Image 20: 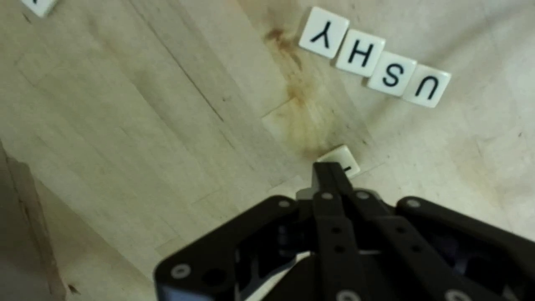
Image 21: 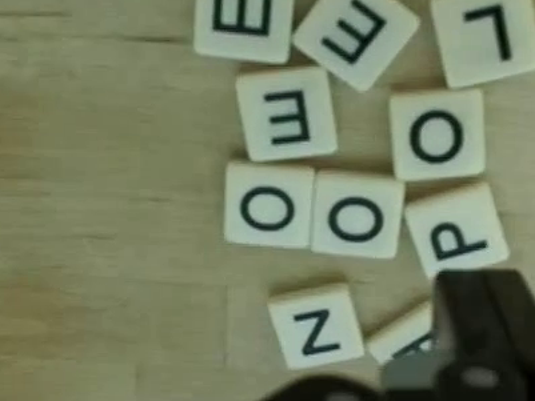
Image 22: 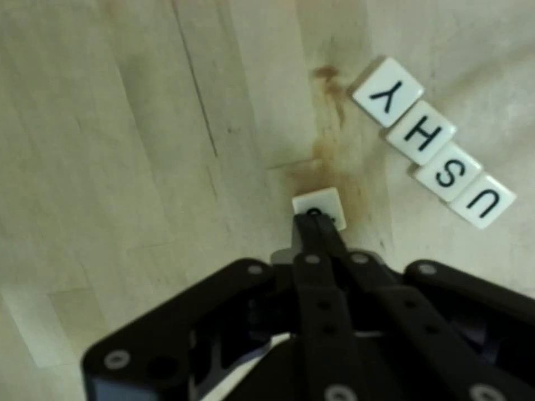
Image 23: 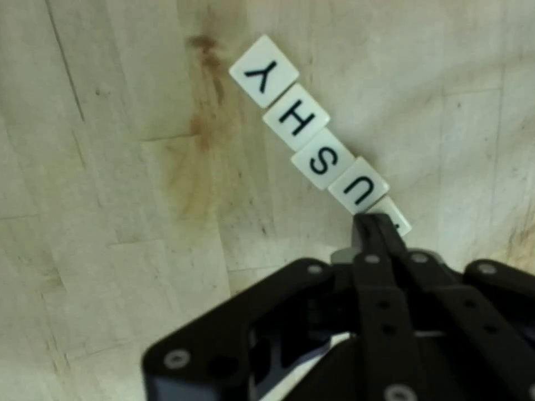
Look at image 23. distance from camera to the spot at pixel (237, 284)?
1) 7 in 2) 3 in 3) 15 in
1

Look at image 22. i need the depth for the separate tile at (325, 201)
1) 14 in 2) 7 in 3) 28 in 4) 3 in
2

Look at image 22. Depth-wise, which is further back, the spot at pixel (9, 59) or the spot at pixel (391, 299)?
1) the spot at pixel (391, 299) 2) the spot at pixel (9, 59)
2

